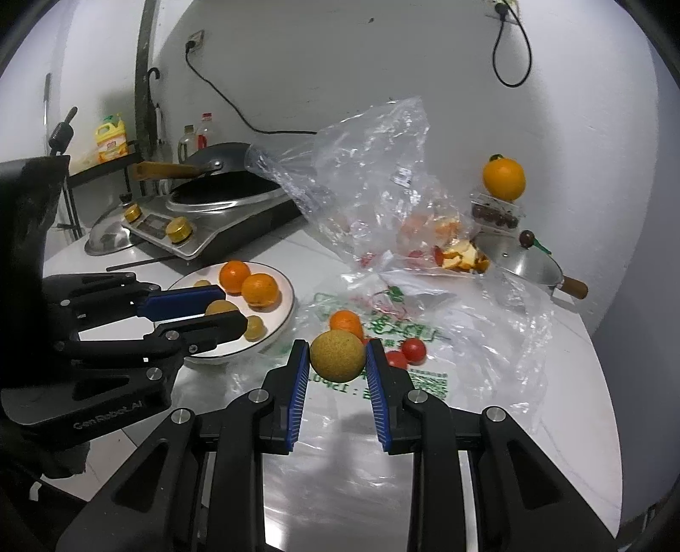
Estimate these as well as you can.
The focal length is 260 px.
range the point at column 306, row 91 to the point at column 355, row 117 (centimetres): 41.1
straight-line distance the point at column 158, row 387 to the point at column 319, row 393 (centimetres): 17.4
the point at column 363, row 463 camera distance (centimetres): 17.1
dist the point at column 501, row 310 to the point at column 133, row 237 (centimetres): 72.2
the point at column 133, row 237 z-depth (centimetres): 49.0
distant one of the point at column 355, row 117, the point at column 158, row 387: point at column 355, row 117
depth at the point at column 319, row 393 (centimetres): 22.9
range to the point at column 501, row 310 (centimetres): 23.1
